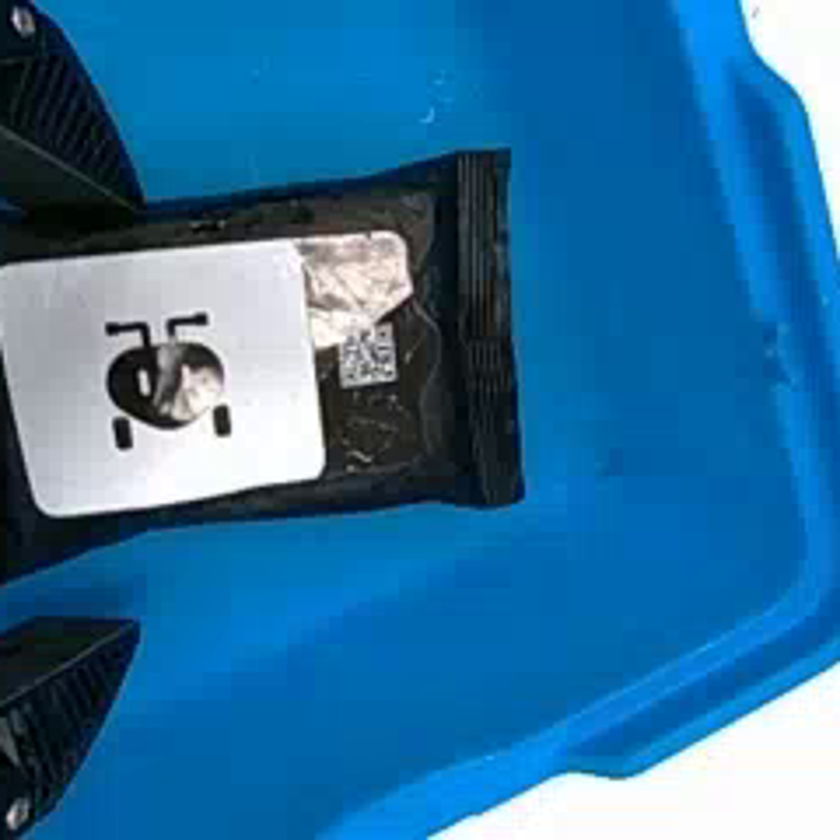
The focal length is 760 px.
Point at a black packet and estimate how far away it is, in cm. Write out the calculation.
Pixel: (414, 379)
Edge pixels: (187, 200), (213, 518)
Size in pixels = √((213 − 187)² + (518 − 200)²) = 319 px
Physical size ≈ 7.8 cm
Distance from the camera = focal length × physical size ÷ size in pixels = 760 × 7.8 ÷ 319 = 18.6 cm
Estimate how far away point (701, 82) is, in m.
0.137
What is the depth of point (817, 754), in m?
0.274
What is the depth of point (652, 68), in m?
0.144
